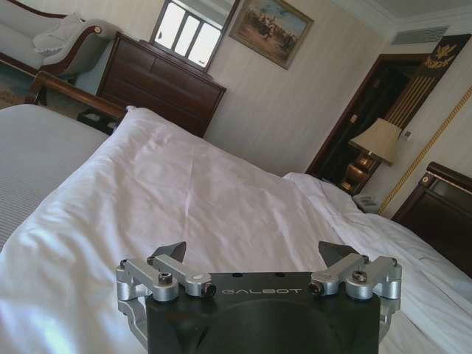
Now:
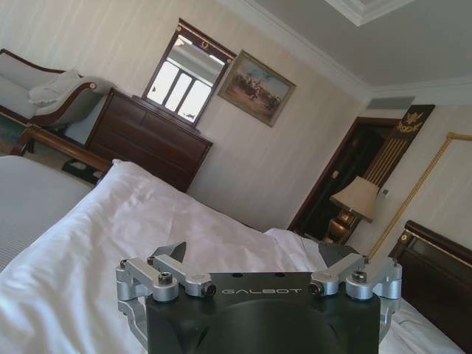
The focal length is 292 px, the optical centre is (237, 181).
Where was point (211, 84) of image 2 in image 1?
[220, 26]
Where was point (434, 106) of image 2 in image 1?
[469, 36]
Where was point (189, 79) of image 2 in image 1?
[196, 22]
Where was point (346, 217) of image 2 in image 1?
[365, 161]
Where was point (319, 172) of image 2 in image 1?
[337, 117]
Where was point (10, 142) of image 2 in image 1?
[22, 94]
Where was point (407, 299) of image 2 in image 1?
[425, 239]
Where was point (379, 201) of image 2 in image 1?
[400, 144]
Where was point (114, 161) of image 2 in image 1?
[128, 107]
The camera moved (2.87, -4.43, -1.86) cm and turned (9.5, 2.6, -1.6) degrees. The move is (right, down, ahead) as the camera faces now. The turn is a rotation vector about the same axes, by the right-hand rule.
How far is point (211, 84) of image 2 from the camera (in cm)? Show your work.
Match in image 1: (220, 26)
Lens distortion: small
Without the rotation = (220, 26) rotated by (-9.5, -2.6, 1.6) degrees = (212, 83)
Disparity in x = 212 − 211 = 1 px, too small to triangulate
Depth ≈ 340.7 cm
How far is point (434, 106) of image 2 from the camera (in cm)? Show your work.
Match in image 1: (469, 36)
Lens distortion: small
Without the rotation = (469, 36) rotated by (-9.5, -2.6, 1.6) degrees = (438, 101)
Disparity in y = 101 − 106 = -5 px, too small to triangulate
Depth ≈ 270.7 cm
